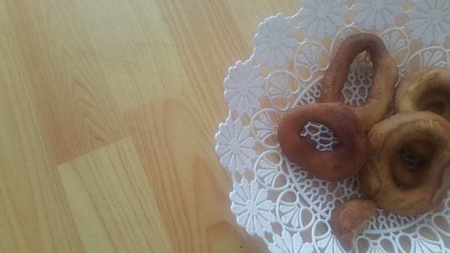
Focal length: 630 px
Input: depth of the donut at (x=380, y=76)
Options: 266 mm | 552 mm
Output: 552 mm
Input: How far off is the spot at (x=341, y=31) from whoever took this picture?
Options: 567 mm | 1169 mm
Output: 567 mm
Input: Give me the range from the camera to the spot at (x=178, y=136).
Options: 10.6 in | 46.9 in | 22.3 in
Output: 22.3 in
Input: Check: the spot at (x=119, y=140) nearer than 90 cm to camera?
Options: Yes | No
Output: Yes
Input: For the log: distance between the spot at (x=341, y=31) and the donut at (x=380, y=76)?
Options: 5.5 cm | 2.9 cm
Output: 5.5 cm
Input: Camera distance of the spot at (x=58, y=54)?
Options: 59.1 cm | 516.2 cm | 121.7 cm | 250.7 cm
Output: 59.1 cm
